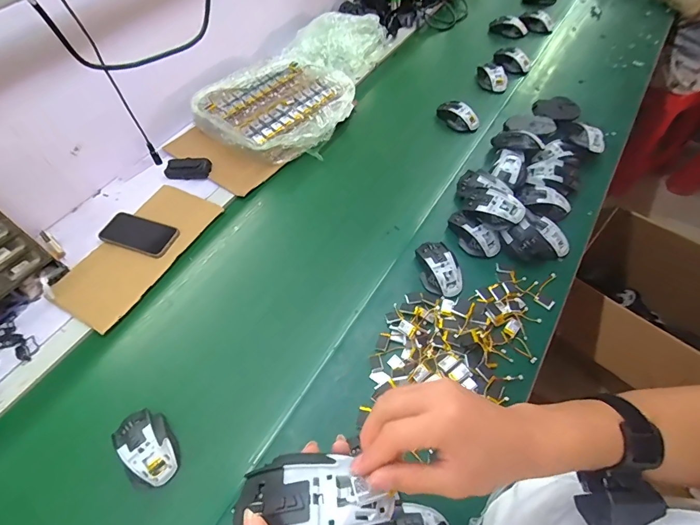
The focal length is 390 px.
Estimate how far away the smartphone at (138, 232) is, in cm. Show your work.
Opposite edges: (106, 225), (171, 245)
Physical span across the line of sight ~ 14.2 cm
Span in pixels = sqrt((171 - 106)**2 + (245 - 225)**2) = 68 px
Depth = focal length * physical span / span in pixels = 390 * 14.2 / 68 = 81.4 cm
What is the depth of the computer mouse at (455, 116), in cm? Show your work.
Opposite edges: (436, 116), (477, 116)
Physical span across the line of sight ~ 10.6 cm
Span in pixels = 477 - 436 = 41 px
Depth = focal length * physical span / span in pixels = 390 * 10.6 / 41 = 100.8 cm
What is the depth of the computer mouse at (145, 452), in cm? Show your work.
Opposite edges: (129, 414), (165, 484)
Physical span across the line of sight ~ 11.6 cm
Span in pixels = sqrt((165 - 129)**2 + (484 - 414)**2) = 79 px
Depth = focal length * physical span / span in pixels = 390 * 11.6 / 79 = 57.3 cm
